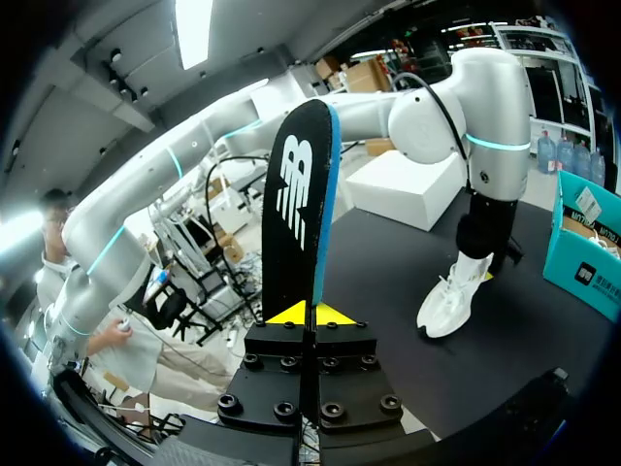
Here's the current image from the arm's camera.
Question: How far away does the surface at (x=244, y=310) sit from the point where this was shot, in cm? Leave out the unit.
Answer: 184

Question: For this image, is the surface at (x=392, y=72) less than 110cm away from the camera? (yes/no)
Answer: no

Question: What is the depth value of the surface at (x=414, y=195), in cm? Leave out the unit.
Answer: 53

Question: distance from camera to the surface at (x=178, y=93), in cm? Leave out the unit.
Answer: 312

Question: how far away is the surface at (x=251, y=208) from the camera in this shot
In cm, please. Leave out the unit.
Answer: 386

Question: Quick one: depth of the surface at (x=443, y=220), in cm? Leave out the unit.
Answer: 57

Question: Under 20cm from the camera, the surface at (x=371, y=305)? (yes/no)
Answer: no

